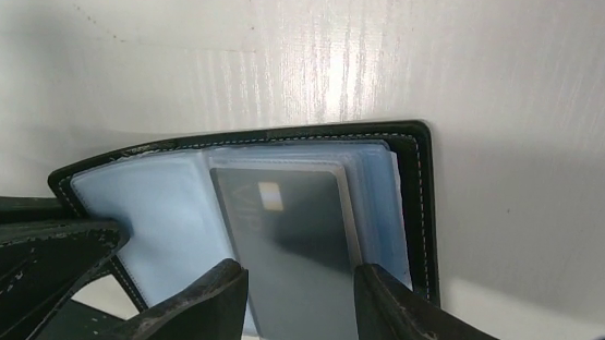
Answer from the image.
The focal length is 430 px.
Prompt: How far left/right must the TCP travel to sit in line with the dark grey plastic card located at 286,210? No need to be exact.
Response: 5 mm left

Prompt: Tell me the distance from the viewpoint to the dark grey plastic card located at 286,210.
A: 729 mm
B: 1581 mm
C: 155 mm
D: 336 mm
Response: C: 155 mm

